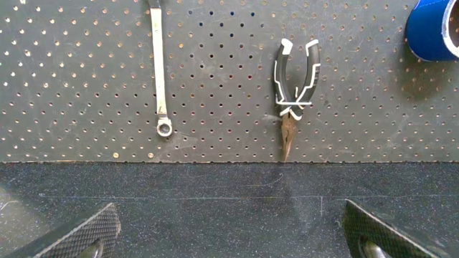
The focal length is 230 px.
Find which of the pliers and the pegboard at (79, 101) is closer to the robot's fingertips.
the pliers
How far laterally do the gripper fingers have to travel to be aligned with the tape roll in centimetres? No need to be exact.
right by 22 cm
From the jaws, how far left or right is the silver wrench in centimetres? No need to be exact.
left by 10 cm
wrist camera vertical offset from the gripper's centerline to the tape roll
(Unit: centimetres) No need to be exact.
up by 6 cm
If the hand keeps moving straight where it points, how far until the fingertips are level with the tape roll in centimetres? No need to be exact.
23 cm
